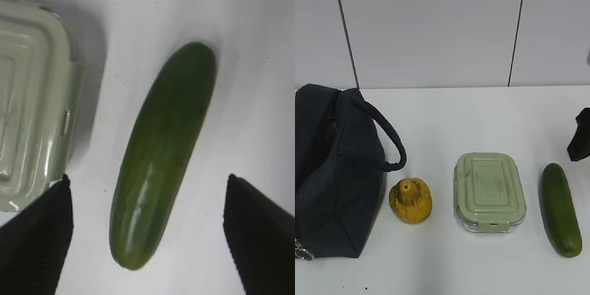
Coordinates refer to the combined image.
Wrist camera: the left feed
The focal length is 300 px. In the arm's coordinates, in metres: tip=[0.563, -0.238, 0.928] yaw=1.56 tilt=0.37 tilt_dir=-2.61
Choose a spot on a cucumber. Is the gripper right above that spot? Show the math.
Cucumber: pixel (165, 154)
Where the gripper would land: (172, 155)
Error right in the picture ≈ -0.006 m
Error up in the picture ≈ 0.002 m
Picture right, in the arm's axes = (cos(yaw), sin(yaw)) = (cos(1.56), sin(1.56)) = (0.011, 1.000)
Picture up, in the arm's axes = (-sin(yaw), cos(yaw)) = (-1.000, 0.011)
Move = error right · picture right + error up · picture up = -0.006 · (0.011, 1.000) + 0.002 · (-1.000, 0.011) = (-0.002, -0.006) m
Goal = tip + move = (0.563, -0.238) + (-0.002, -0.006) = (0.561, -0.244) m
Distance to move = √((-0.002)² + (-0.006)²) = 0.006 m
Lined up (within 0.02 m)? 0.006 < 0.02, so yes
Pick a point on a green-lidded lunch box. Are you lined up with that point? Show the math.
Green-lidded lunch box: pixel (12, 104)
Where the gripper would land: (172, 155)
Error right in the picture ≈ -0.114 m
Error up in the picture ≈ 0.038 m
Picture right, in the arm's axes = (cos(yaw), sin(yaw)) = (cos(1.56), sin(1.56)) = (0.011, 1.000)
Picture up, in the arm's axes = (-sin(yaw), cos(yaw)) = (-1.000, 0.011)
Move = error right · picture right + error up · picture up = -0.114 · (0.011, 1.000) + 0.038 · (-1.000, 0.011) = (-0.039, -0.114) m
Goal = tip + move = (0.563, -0.238) + (-0.039, -0.114) = (0.524, -0.352) m
Distance to move = √((-0.039)² + (-0.114)²) = 0.120 m
Lined up (within 0.02 m)? 0.120 ≥ 0.02, so no
